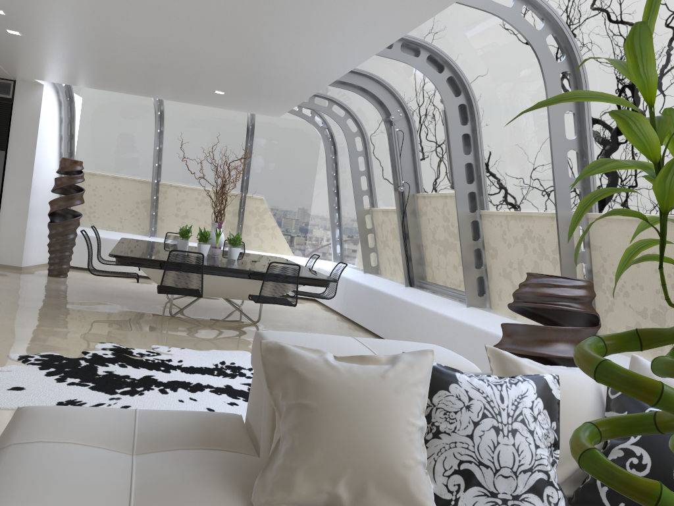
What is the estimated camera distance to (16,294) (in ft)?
23.3

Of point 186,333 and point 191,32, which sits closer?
point 191,32

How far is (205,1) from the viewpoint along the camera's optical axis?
444 cm

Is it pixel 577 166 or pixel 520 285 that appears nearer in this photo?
pixel 520 285

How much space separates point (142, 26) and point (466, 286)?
13.2 feet

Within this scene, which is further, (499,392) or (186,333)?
(186,333)

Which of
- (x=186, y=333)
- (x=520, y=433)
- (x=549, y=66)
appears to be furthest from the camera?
(x=186, y=333)

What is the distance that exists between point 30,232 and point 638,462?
943 cm

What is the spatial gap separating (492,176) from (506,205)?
1.17 feet

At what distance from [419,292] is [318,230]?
3.99 meters

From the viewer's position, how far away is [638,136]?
50cm

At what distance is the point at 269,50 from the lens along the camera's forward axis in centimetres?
547

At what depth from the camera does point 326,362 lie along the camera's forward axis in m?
1.91

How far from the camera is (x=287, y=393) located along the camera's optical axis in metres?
1.88

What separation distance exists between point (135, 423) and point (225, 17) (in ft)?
11.7

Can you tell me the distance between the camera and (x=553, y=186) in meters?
4.50

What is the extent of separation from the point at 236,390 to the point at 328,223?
6.53m

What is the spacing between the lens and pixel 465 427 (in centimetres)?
190

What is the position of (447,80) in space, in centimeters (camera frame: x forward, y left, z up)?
(590, -111, 175)

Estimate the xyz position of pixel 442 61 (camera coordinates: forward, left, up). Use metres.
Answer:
(5.78, -1.05, 1.89)

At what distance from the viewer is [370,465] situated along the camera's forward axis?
172 centimetres

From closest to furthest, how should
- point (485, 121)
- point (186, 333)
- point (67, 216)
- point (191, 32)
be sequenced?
point (191, 32) < point (485, 121) < point (186, 333) < point (67, 216)

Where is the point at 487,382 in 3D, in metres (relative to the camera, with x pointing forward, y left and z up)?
(2.04, -0.52, -0.45)
